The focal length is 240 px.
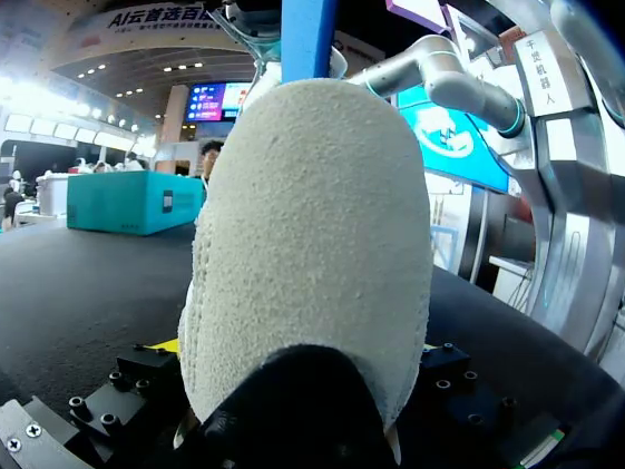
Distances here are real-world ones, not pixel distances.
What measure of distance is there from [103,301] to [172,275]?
0.331 ft

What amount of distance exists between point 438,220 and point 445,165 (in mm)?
2304

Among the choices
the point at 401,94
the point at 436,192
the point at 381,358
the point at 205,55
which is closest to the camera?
the point at 381,358

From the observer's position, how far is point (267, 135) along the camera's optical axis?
52 millimetres

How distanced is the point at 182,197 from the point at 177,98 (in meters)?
6.91

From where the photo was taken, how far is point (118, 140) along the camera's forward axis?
448.2 cm

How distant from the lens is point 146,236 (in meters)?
0.40

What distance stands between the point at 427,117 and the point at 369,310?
183.6 cm

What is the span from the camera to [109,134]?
163.37 inches

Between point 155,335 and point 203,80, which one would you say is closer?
point 155,335

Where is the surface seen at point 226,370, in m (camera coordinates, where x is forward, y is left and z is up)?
(0.045, 0.019, -0.031)

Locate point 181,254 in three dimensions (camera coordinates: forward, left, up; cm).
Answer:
(33.1, 20.7, -3.0)

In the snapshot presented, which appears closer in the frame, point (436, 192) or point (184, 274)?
point (184, 274)

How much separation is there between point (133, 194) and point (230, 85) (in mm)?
6899

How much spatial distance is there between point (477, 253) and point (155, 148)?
284.23 inches

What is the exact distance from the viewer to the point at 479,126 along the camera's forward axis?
1.39 meters

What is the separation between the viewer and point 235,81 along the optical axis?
17.891 ft

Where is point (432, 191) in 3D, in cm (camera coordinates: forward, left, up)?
(372.9, -212.3, 77.8)

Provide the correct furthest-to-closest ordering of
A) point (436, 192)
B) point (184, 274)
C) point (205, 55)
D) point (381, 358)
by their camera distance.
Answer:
point (205, 55) → point (436, 192) → point (184, 274) → point (381, 358)

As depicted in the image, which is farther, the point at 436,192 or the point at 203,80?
the point at 203,80

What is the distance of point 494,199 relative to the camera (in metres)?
1.55

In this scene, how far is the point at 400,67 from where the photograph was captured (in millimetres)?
406

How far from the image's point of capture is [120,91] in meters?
4.26
